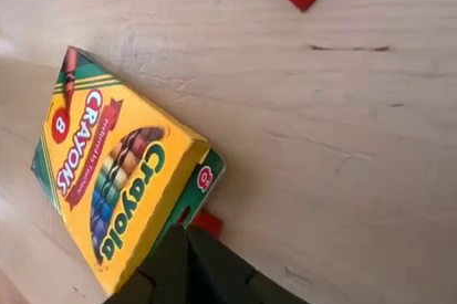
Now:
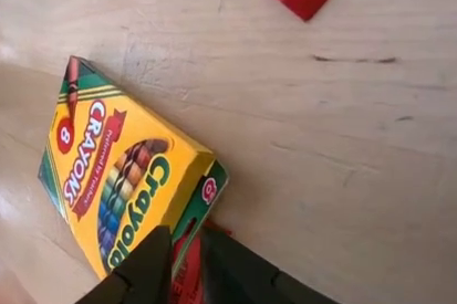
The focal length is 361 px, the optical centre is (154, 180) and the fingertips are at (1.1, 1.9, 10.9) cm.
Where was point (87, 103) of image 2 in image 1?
[84, 92]
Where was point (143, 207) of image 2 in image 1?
[137, 195]
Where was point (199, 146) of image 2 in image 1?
[194, 134]
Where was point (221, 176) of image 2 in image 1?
[217, 164]
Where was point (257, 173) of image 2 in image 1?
[252, 161]
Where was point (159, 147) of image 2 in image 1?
[155, 135]
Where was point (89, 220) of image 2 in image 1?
[81, 209]
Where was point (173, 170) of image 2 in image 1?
[168, 158]
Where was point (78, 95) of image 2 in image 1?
[74, 85]
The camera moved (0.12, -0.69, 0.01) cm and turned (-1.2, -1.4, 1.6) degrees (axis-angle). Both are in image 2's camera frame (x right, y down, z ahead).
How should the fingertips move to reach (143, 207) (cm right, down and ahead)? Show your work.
Match in image 1: (137, 195)
Lens distortion: small
With the camera's turn undone = (137, 195) rotated by (1.2, 1.4, -1.6) degrees = (146, 188)
Shift in y = 188 - 207 = -19 px
Pixels from centre = 188 - 180 = 8 px
Depth = (focal length * move down - pixels from centre * move ahead) / shift = (361 * (-0.69) - 8 * 0.01) / (-19) = (-249.09 - 0.08) / (-19) = -249.17 / (-19) = 13.1 cm
Right of the camera = (x - centre x) * depth / focal length = (143 - 154) * 13.1 / 361 = -0.4 cm
Down from the camera = (y - centre y) * depth / focal length = (207 - 180) * 13.1 / 361 = 1.0 cm
From the fingertips = (right, down, depth) - fingertips = (-0.4, 1.0, 13.1) - (1.1, 1.9, 10.9) = (-1.5, -0.9, 2.2) cm
Between the fingers? no
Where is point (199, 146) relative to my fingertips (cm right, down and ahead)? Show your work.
Match in image 1: (194, 134)
Lens distortion: small
With the camera's turn undone = (194, 134) rotated by (1.2, 1.4, -1.6) degrees = (202, 125)
Shift in y = 125 - 146 = -21 px
Pixels from centre = 125 - 180 = -55 px
Depth = (focal length * move down - pixels from centre * move ahead) / shift = (361 * (-0.69) - (-55) * 0.01) / (-21) = (-249.09 - (-0.55)) / (-21) = -248.54 / (-21) = 11.8 cm
Right of the camera = (x - centre x) * depth / focal length = (199 - 154) * 11.8 / 361 = 1.5 cm
Down from the camera = (y - centre y) * depth / focal length = (146 - 180) * 11.8 / 361 = -1.1 cm
From the fingertips = (right, down, depth) - fingertips = (1.5, -1.1, 11.8) - (1.1, 1.9, 10.9) = (0.4, -3.0, 0.9) cm
Between the fingers? no
